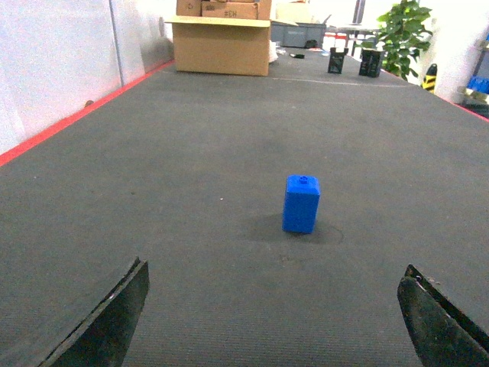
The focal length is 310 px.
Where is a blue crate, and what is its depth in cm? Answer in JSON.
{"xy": [302, 191], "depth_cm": 41.3}
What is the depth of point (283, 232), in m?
0.446
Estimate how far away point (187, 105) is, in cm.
100.3
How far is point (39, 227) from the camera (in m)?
0.434
